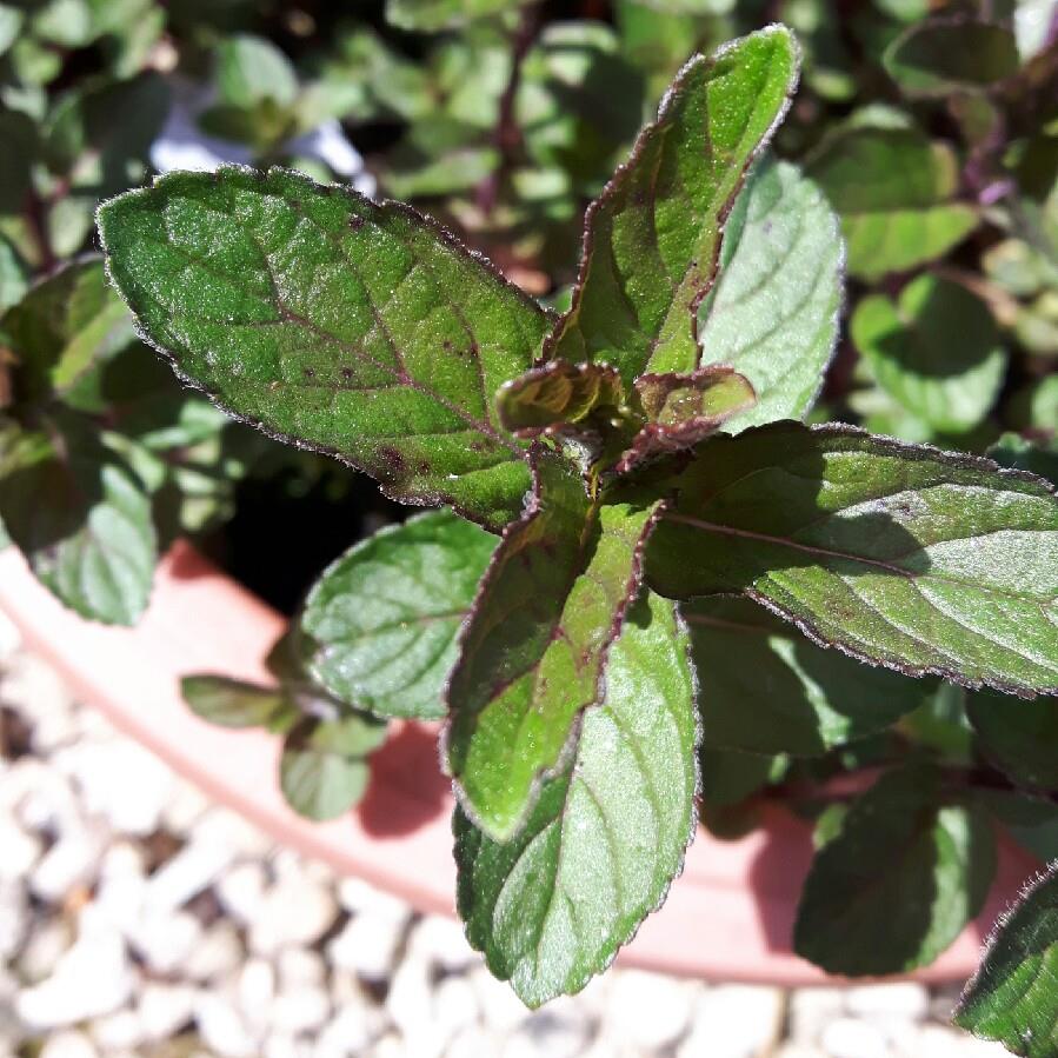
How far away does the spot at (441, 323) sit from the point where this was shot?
15.3 cm.
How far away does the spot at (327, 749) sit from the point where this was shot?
22.4 cm.
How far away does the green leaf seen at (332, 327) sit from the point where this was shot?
15.0 cm.
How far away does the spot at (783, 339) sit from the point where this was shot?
17.2 cm.
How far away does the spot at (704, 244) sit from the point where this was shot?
14.7 cm.
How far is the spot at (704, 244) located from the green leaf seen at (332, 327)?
3.2 cm.
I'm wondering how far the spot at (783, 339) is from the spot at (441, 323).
3.8 cm.
